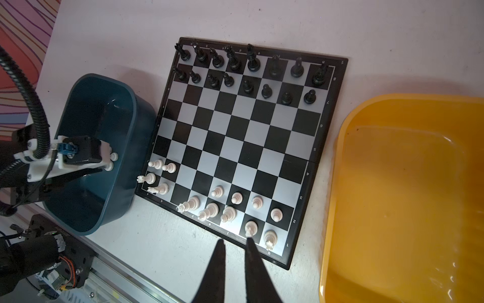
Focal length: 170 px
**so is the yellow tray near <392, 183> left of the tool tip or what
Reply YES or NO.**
NO.

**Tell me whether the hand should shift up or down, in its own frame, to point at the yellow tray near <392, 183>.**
Down.

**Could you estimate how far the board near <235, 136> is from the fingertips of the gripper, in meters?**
~0.187 meters.

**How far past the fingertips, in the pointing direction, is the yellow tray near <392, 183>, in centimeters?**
~11.2 centimeters.

